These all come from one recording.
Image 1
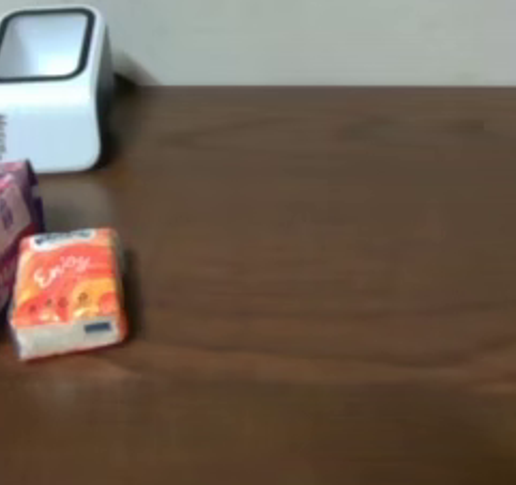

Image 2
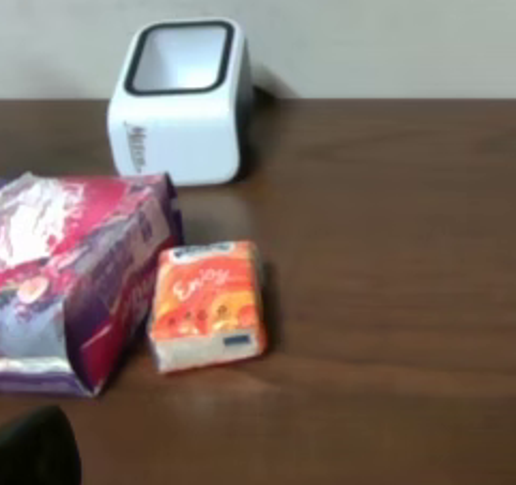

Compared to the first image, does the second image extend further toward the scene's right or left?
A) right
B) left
B) left
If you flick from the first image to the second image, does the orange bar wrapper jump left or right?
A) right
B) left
A) right
